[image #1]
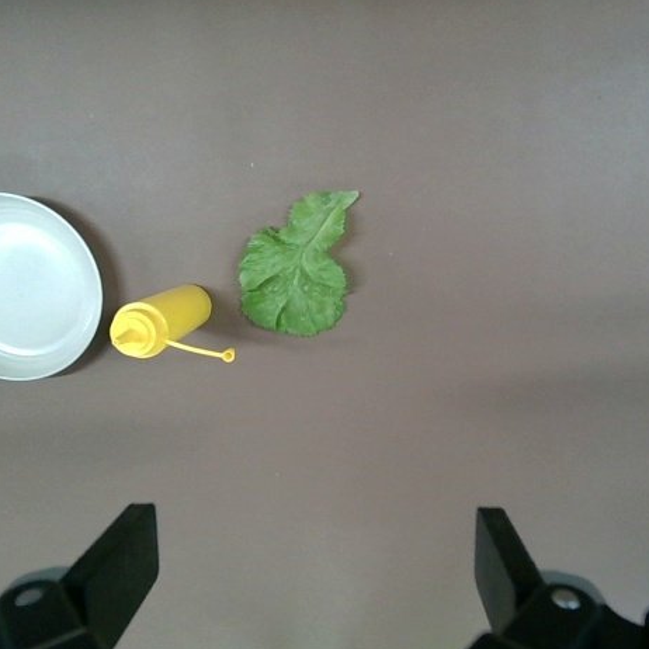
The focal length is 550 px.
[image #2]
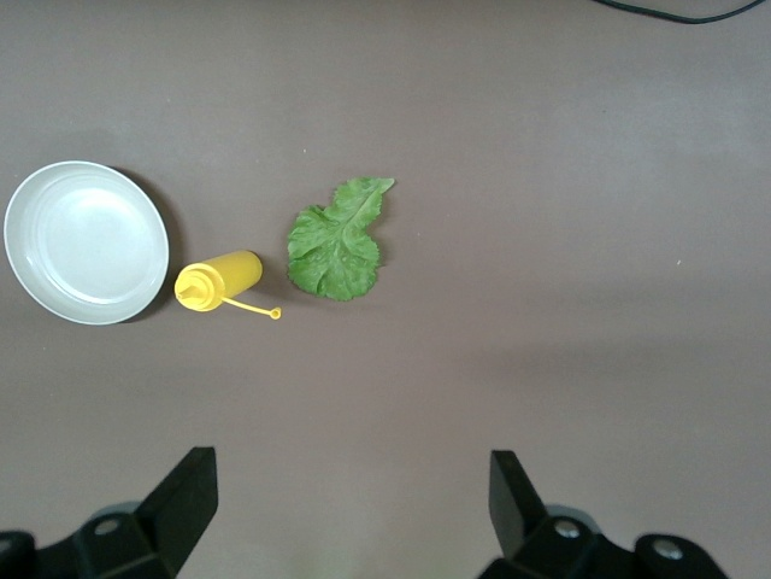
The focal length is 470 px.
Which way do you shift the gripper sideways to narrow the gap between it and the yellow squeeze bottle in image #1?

left

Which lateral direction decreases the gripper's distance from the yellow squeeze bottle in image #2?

left

